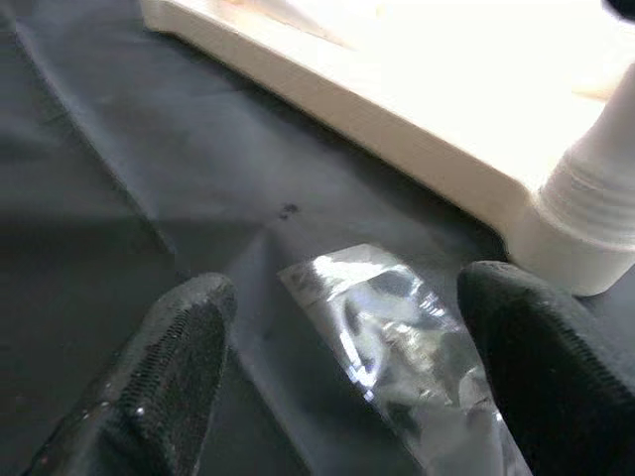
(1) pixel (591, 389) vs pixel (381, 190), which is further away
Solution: Pixel (381, 190).
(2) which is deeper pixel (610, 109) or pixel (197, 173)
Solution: Pixel (197, 173).
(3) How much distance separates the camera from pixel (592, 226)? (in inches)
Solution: 7.4 in.
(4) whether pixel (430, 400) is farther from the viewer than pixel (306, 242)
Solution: No.
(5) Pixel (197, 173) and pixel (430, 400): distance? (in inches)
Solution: 7.3 in.
